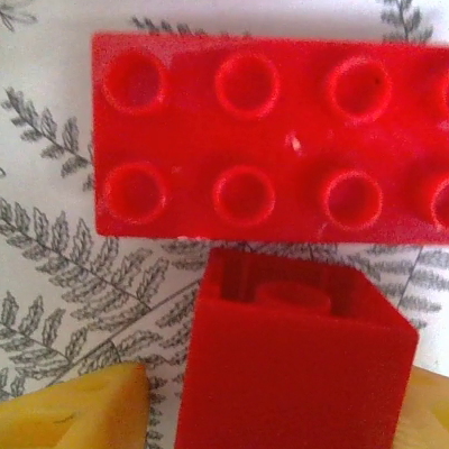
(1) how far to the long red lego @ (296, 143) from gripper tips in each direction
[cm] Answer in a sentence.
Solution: Relative to the jaws and in their own frame, the long red lego @ (296, 143) is 0.6 cm to the right, 5.3 cm up and 0.4 cm back.
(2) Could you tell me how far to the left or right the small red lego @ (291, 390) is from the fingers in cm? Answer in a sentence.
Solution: The lateral move that lines the hand up with the small red lego @ (291, 390) is 0.5 cm to the right.
